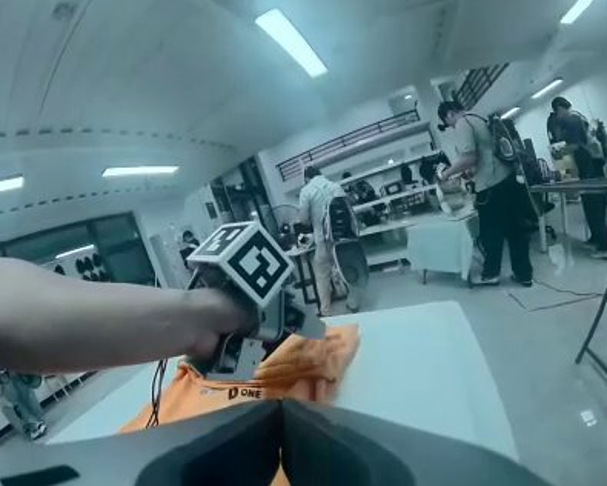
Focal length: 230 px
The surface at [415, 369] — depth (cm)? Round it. 29 cm
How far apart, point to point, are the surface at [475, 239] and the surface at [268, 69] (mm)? 2833 mm
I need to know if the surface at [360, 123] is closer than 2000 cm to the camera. yes
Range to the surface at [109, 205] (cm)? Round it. 361 cm
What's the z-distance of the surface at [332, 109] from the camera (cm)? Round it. 392 cm
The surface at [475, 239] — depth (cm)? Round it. 191 cm
